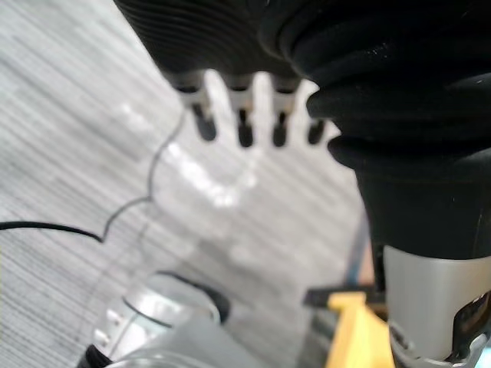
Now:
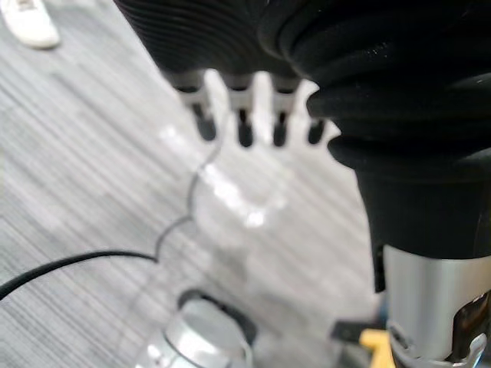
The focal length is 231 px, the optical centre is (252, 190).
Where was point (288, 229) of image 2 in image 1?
[257, 206]
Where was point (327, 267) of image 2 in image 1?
[297, 240]
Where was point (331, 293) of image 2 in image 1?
[301, 264]
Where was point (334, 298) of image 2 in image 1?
[305, 268]
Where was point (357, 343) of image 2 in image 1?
[325, 307]
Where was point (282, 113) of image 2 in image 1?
on the gripper
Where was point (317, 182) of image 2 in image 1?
[286, 158]
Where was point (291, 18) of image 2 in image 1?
on the gripper
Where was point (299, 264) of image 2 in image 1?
[270, 239]
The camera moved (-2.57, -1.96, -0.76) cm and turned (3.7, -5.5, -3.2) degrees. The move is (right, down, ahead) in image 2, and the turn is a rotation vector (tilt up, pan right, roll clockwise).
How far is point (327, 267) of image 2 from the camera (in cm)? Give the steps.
Same point in image 1: (297, 240)
Lens distortion: small
With the camera's turn undone = (297, 240) rotated by (-3.7, 5.5, 3.2) degrees = (318, 260)
Shift in x = 318 − 327 = -9 px, too small to triangulate
Estimated depth ≈ 61.2 cm
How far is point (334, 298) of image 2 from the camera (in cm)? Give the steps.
Same point in image 1: (305, 268)
Lens distortion: small
With the camera's turn undone = (305, 268) rotated by (-3.7, 5.5, 3.2) degrees = (325, 291)
Shift in x = 325 − 334 = -9 px, too small to triangulate
Estimated depth ≈ 58.2 cm
